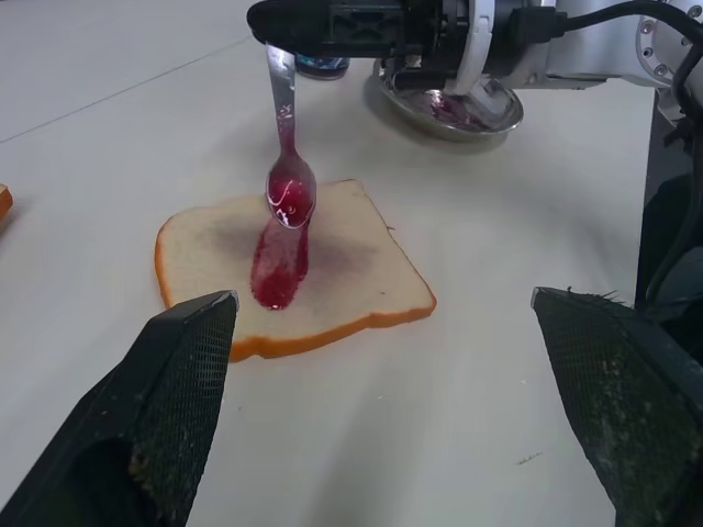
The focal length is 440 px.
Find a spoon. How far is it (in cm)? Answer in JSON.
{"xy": [291, 189], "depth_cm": 23.9}
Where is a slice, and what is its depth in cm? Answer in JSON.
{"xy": [363, 284], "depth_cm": 23.6}
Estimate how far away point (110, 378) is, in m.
0.065
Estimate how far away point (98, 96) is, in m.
0.306
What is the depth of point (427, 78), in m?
0.220
